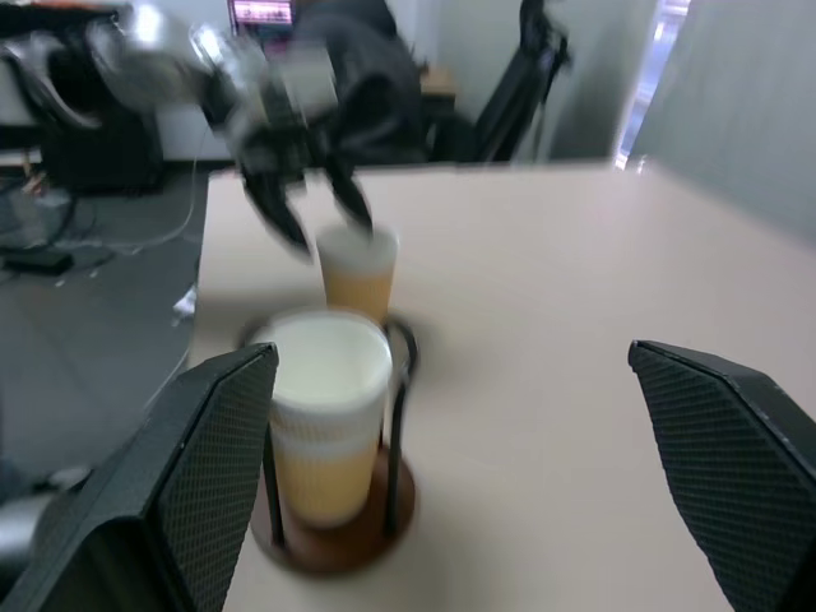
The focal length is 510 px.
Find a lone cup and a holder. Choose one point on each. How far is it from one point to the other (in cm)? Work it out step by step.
Lone cup: pixel (357, 274), depth ≈ 40.8 cm
Holder: pixel (334, 536), depth ≈ 28.6 cm
Gap across the image ≈ 15.6 cm
Depth gap = 40.8 − 28.6 = 12.2 cm
Distance = √(gap across the image² + depth gap²) = √(15.6² + 12.2²) = 19.8 cm
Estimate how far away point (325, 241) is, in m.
0.432
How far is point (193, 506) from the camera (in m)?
0.065
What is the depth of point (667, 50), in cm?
106.2
